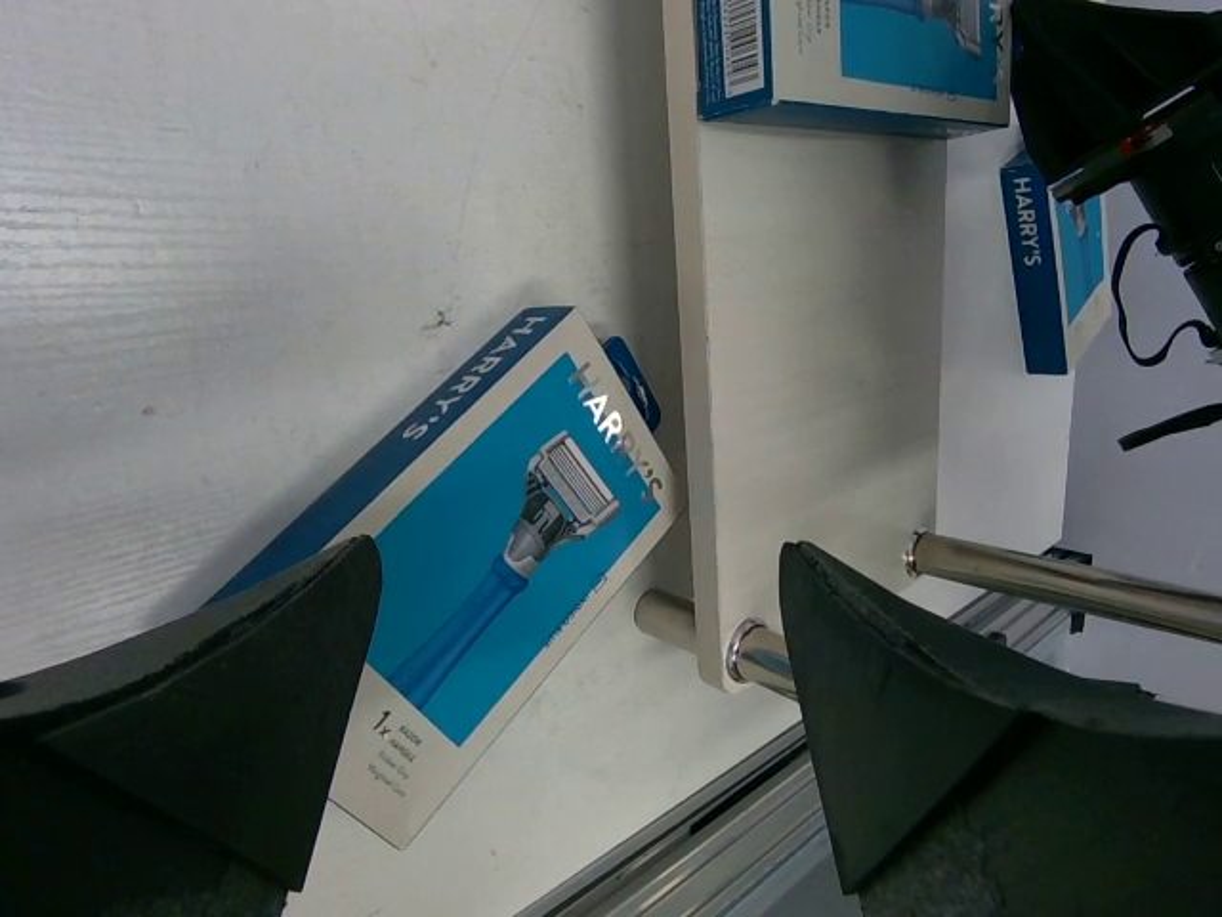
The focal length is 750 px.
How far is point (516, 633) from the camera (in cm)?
29.6
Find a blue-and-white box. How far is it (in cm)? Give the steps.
Pixel: (516, 497)
Edge pixels: (363, 458), (554, 661)
Size in the image = √((554 − 363)² + (661 − 458)²) = 279 px
True size ≈ 11.2 cm
Distance from the camera = focal length × true size / size in the image = 750 × 11.2 / 279 = 30.1 cm
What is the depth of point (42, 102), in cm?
20.6
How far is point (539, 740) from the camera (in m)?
0.36
